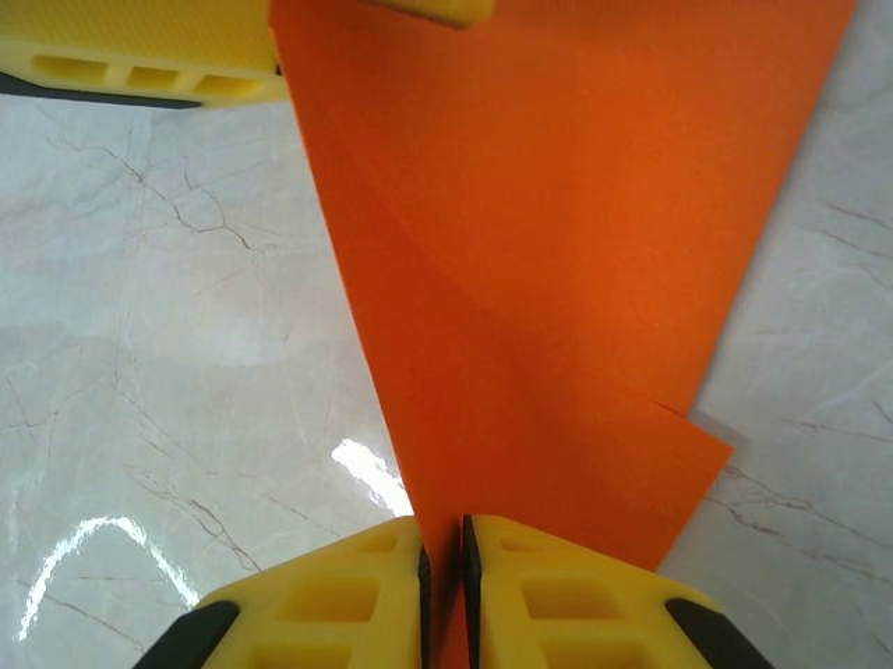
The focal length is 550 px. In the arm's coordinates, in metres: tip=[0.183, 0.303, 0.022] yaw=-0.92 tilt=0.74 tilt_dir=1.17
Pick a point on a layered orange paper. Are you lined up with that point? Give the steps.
Layered orange paper: pixel (550, 177)
Where the gripper would land if lowered straight down: (448, 543)
Gap right in the picture ≈ 0.019 m
Gap up in the picture ≈ 0.066 m
Picture right, in the arm's axes = (cos(yaw), sin(yaw)) = (cos(-0.92), sin(-0.92)) = (0.606, -0.796)
Picture up, in the arm's axes = (-sin(yaw), cos(yaw)) = (0.796, 0.606)
Move = gap right * picture right + gap up * picture up = 0.019 * (0.606, -0.796) + 0.066 * (0.796, 0.606) = (0.064, 0.025) m
Goal = tip + move = (0.183, 0.303) + (0.064, 0.025) = (0.247, 0.328) m
Length of the move = sqrt(0.064^2 + 0.025^2) = 0.069 m
Lined up (within 0.02 m)? 0.069 >= 0.02, so no
